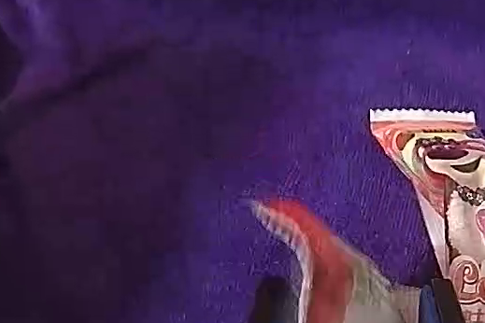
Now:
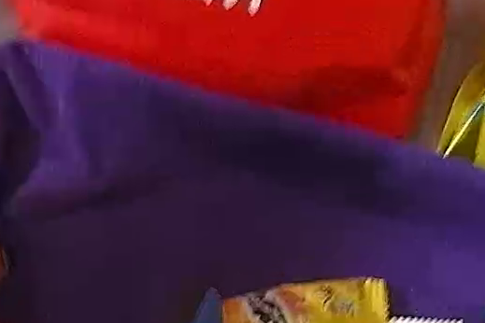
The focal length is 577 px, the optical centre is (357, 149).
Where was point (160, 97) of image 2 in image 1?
out of view
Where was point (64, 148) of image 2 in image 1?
[44, 53]
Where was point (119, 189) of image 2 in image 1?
[100, 71]
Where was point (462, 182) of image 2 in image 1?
out of view
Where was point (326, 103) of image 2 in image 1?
out of view
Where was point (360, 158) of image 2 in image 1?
out of view
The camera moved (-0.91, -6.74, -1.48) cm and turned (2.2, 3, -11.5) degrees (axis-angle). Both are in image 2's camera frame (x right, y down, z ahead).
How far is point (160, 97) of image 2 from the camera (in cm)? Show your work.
Match in image 1: out of view, so can't triangulate
Depth by eye: about 25.1 cm
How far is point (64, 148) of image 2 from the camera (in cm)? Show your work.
Match in image 1: (44, 53)
Lens distortion: too large to triangulate
Depth by eye: about 25.6 cm
